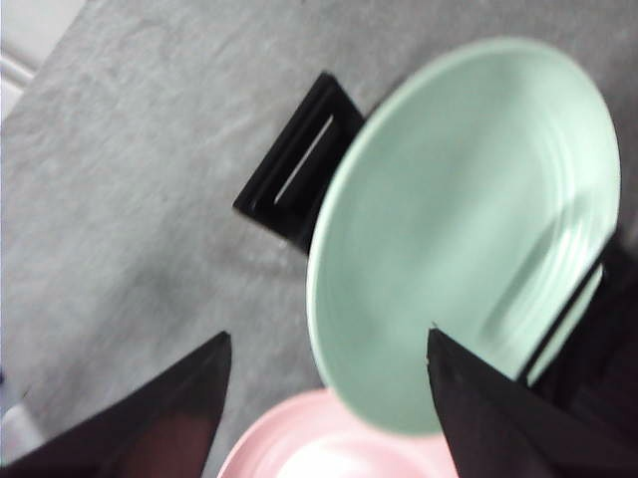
Query: Where's the pink plate @ 309,437 relative to the claw, left or right?
Result: left
Query: How far is the fingertip position from the green plate @ 471,208?
Result: 146 millimetres
Query: To aim the TCP right at the pink plate @ 309,437, is that up or down in the image?
Result: down
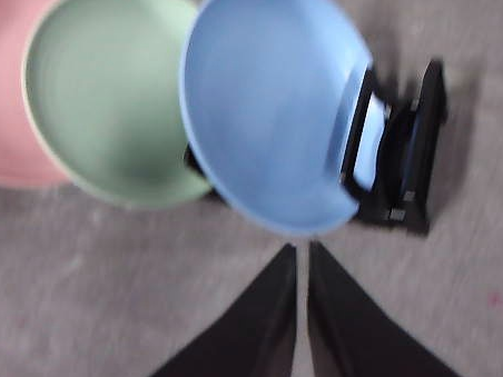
Query: Where's the green plate @ 99,71 relative to the claw, left or right?
Result: left
Query: How far is the fingertip position from the blue plate @ 275,62?
Result: 294 millimetres
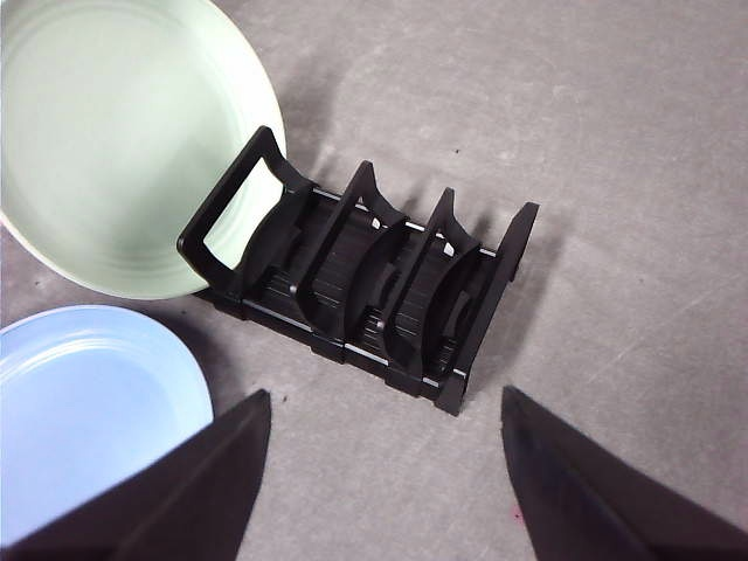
Query: Where's the blue plate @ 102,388 relative to the claw, left or right?
Result: left
Query: How far is the fingertip position from the rack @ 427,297?
Result: 233 millimetres
